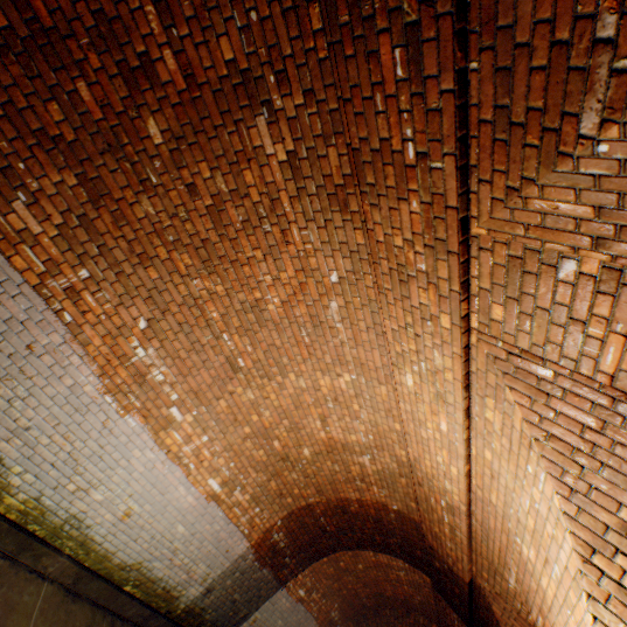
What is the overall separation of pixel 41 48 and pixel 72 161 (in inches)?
31.2

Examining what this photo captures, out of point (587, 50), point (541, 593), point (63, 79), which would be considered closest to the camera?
point (587, 50)

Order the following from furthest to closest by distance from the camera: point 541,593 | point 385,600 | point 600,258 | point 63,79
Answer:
1. point 385,600
2. point 541,593
3. point 63,79
4. point 600,258

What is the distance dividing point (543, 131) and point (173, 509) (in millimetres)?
5989

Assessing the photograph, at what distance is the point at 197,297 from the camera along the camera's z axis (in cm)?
407

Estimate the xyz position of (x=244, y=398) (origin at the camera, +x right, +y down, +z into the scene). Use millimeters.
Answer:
(-965, 1170, 5127)

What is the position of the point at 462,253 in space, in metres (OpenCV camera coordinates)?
(0.95, -0.38, 2.45)

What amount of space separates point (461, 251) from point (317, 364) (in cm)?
271

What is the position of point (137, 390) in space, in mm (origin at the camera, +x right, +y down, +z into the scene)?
(-2074, 899, 4271)

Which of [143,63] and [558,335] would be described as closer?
[558,335]

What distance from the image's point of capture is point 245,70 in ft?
8.86

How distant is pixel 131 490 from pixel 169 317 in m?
2.50

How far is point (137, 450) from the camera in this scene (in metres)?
4.59

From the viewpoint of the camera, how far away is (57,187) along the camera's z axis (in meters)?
3.05

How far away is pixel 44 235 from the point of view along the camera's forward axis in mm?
3147

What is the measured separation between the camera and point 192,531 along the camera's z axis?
227 inches

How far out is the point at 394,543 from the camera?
797 cm

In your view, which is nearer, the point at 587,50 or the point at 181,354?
the point at 587,50

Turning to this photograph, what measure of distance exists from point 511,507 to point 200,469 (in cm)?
391

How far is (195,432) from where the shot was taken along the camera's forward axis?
5.02 meters

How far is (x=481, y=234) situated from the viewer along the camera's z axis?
2.34m

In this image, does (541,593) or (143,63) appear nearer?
(143,63)

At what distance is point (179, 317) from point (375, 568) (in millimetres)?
8451
